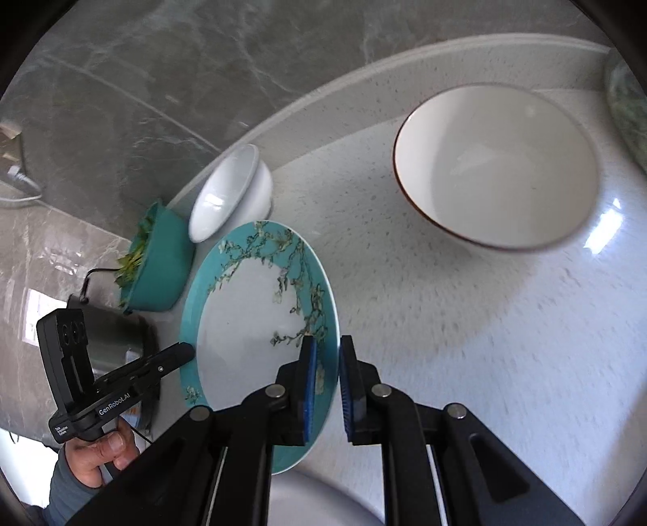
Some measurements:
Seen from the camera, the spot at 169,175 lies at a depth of 30.0 centimetres.
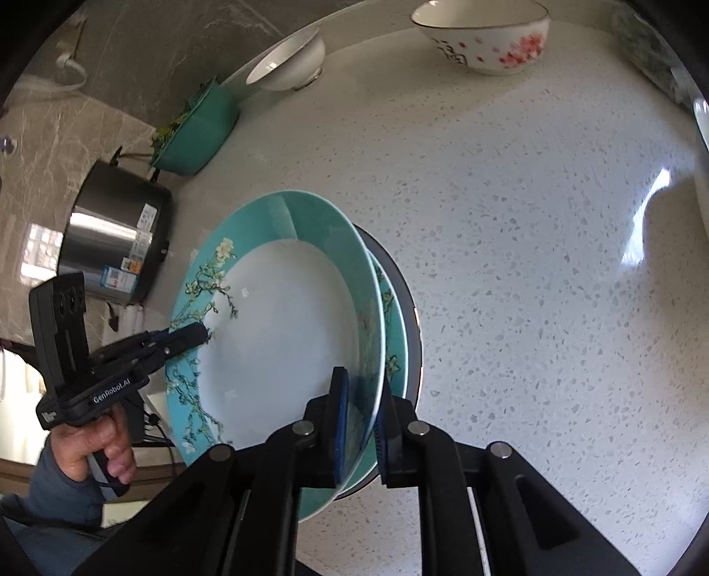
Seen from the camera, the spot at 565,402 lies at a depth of 10.3 centimetres.
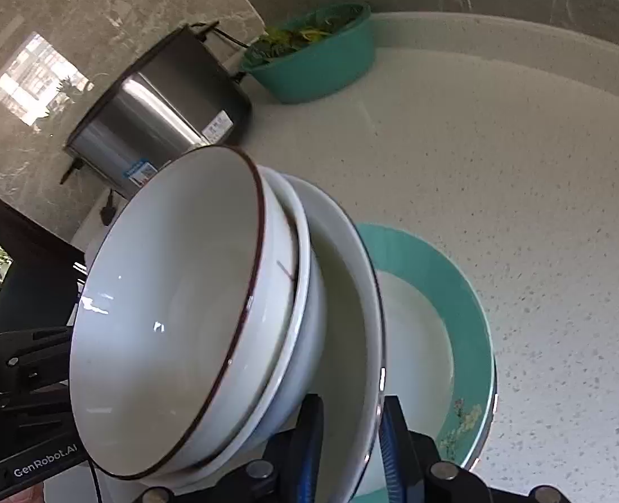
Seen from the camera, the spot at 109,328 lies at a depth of 14.7 centimetres.
